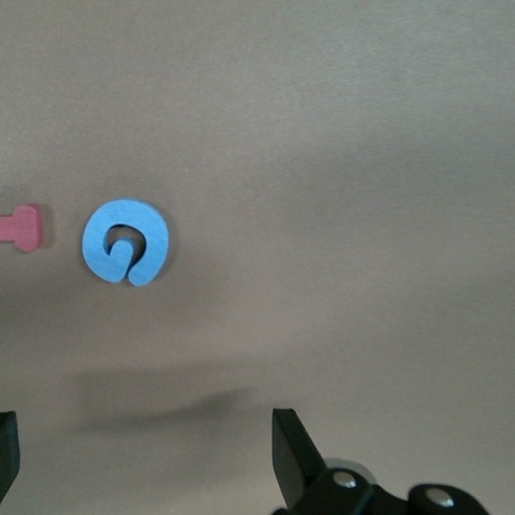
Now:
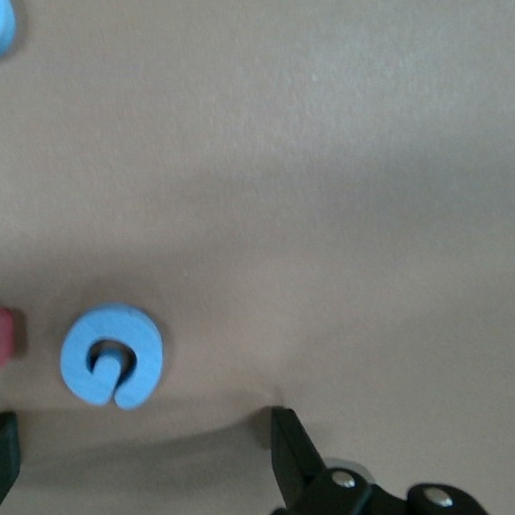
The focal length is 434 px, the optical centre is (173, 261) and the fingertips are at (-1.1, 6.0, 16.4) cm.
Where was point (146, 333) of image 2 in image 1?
[154, 219]
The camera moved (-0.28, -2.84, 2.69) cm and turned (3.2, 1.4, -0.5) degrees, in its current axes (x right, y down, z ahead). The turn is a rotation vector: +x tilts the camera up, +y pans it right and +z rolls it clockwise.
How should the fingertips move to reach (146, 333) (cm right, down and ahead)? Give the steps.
Same point in image 1: (154, 219)
Lens distortion: small
Corrected for the turn = (154, 219) rotated by (-3.2, -1.4, 0.5) degrees = (144, 243)
Shift in y = 243 − 333 = -90 px
Pixels from centre = 243 − 261 = -18 px
Depth = (focal length × move down − pixels from centre × move ahead) ÷ shift = (434 × (-2.84) − (-18) × 2.69) ÷ (-90) = (-1232.56 − (-48.42)) ÷ (-90) = -1184.14 ÷ (-90) = 13.2 cm
Right of the camera = (x − centre x) × depth ÷ focal length = (146 − 173) × 13.2 ÷ 434 = -0.8 cm
Down from the camera = (y − centre y) × depth ÷ focal length = (333 − 261) × 13.2 ÷ 434 = 2.2 cm
Offset = (right, down, depth) − fingertips = (-0.8, 2.2, 13.2) − (-1.1, 6.0, 16.4) = (0.3, -3.8, -3.2) cm
Is that point where the fingertips would close? no
